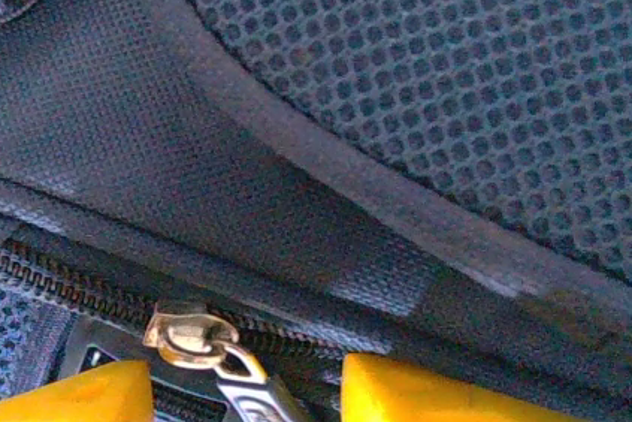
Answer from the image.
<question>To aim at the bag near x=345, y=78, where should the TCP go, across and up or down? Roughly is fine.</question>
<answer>Shift 12 millimeters to the right and 51 millimeters up.</answer>
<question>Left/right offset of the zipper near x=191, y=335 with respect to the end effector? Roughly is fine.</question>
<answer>From here, 9 millimeters to the left.</answer>
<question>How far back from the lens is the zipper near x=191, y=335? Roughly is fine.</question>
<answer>It's about 87 millimeters away.</answer>
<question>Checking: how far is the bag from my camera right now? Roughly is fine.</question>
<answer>71 millimeters, roughly.</answer>
